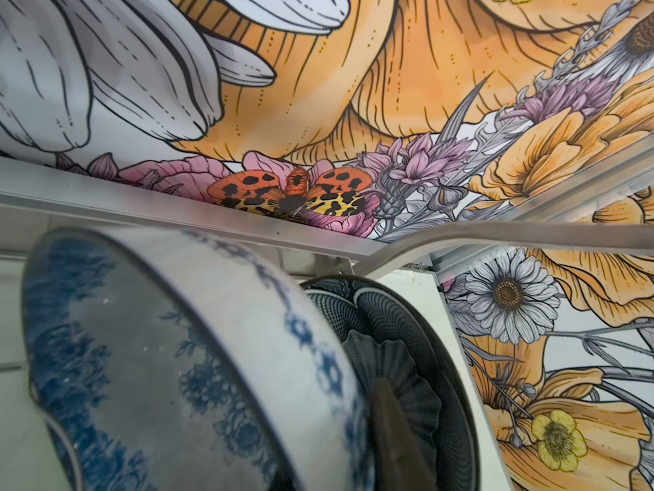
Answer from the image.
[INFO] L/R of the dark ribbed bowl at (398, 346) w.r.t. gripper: right
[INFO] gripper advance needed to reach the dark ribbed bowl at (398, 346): 60 mm
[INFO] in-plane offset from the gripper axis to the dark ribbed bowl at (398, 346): 26 mm to the right, then 48 mm down
